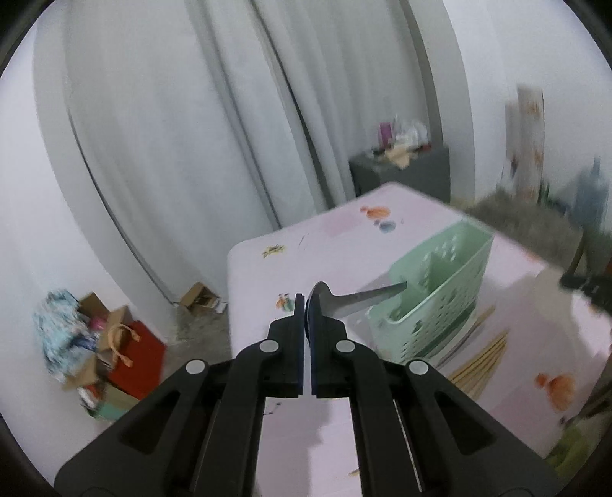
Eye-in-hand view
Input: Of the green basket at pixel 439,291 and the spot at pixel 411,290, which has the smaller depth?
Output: It's the green basket at pixel 439,291.
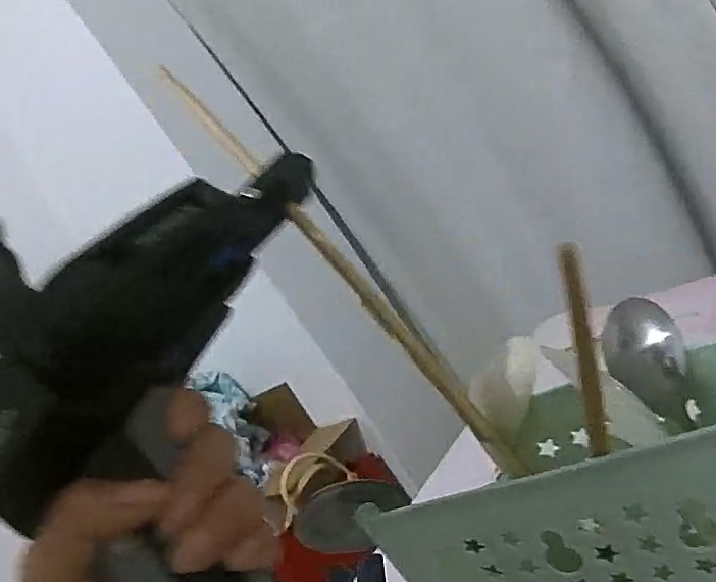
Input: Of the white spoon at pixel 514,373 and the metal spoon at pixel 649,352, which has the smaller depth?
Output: It's the metal spoon.
